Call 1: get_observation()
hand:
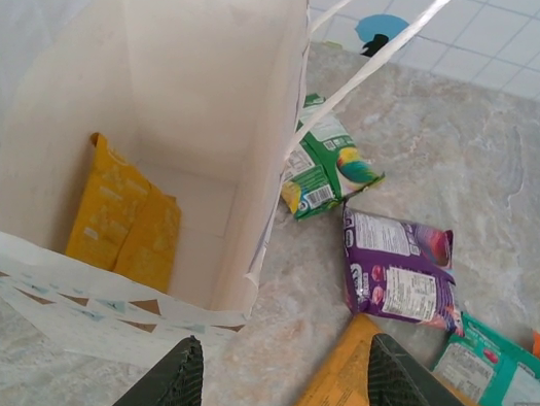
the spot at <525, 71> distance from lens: 66.2 cm.
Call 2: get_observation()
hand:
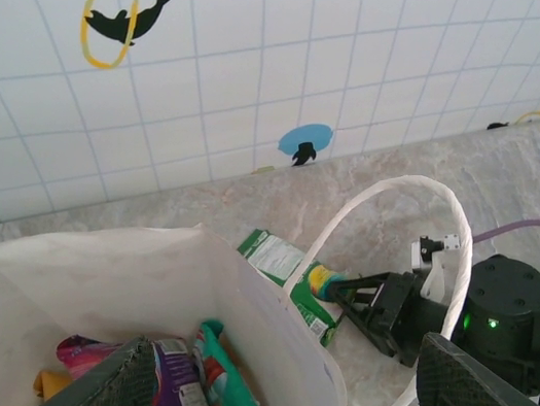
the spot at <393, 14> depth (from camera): 52.1 cm.
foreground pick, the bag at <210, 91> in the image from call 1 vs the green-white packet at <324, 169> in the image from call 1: The bag.
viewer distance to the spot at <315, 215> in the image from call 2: 57.0 cm.
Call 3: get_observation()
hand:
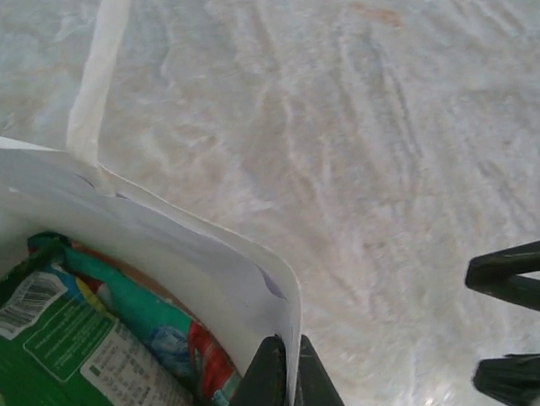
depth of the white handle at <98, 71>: 36.1 cm.
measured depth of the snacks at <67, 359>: 16.3 cm.
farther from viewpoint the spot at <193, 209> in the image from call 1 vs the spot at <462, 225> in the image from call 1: The spot at <462, 225> in the image from call 1.
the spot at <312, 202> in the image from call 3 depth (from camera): 35.1 cm.
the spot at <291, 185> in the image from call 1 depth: 45.0 cm.
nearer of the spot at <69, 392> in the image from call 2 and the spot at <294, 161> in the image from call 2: The spot at <69, 392> in the image from call 2.
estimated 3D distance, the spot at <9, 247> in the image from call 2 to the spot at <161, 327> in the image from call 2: 14.4 cm.
